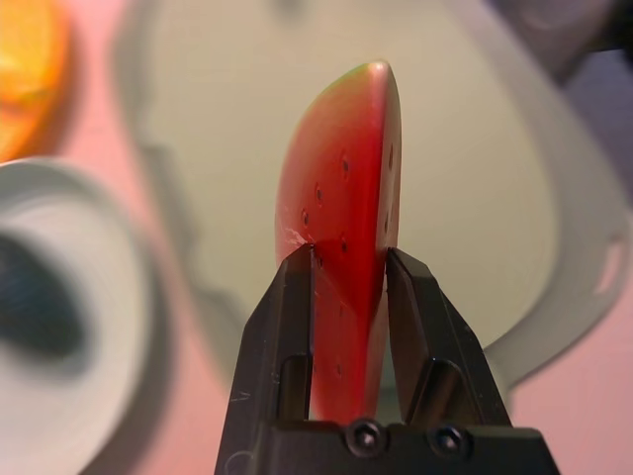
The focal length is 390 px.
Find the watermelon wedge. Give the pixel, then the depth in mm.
[341, 228], 115 mm
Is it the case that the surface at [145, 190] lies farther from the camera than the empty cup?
I'd need a view that shows the empty cup, and this one doesn't.
